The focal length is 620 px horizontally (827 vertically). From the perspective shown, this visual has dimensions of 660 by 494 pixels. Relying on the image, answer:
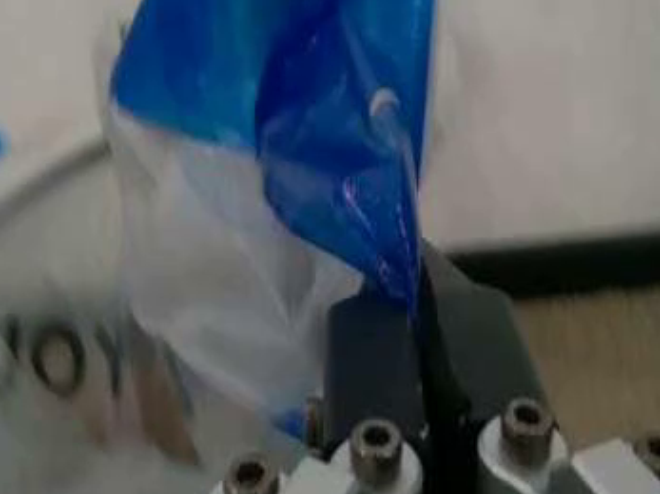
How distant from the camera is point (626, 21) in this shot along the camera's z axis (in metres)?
0.474

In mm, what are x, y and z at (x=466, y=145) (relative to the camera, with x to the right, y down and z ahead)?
(119, -66, 537)

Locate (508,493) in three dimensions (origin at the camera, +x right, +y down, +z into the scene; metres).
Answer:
(0.025, 0.026, 0.086)

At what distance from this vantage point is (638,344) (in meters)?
0.527

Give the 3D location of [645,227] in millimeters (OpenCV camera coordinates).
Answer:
(281, -13, 544)

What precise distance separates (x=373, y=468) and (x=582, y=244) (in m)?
0.525

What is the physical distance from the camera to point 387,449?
0.282ft

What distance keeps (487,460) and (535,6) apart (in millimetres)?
446

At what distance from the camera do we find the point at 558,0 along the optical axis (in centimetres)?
47.6

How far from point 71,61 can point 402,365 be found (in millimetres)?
534

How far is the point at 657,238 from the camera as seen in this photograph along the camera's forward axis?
1.790ft

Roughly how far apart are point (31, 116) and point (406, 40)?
0.552 m

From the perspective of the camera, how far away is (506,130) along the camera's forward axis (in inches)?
20.71

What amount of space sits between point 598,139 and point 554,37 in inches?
3.16

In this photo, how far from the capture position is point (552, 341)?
0.550 meters

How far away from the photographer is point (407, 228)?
0.398 feet

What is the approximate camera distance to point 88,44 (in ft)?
1.796
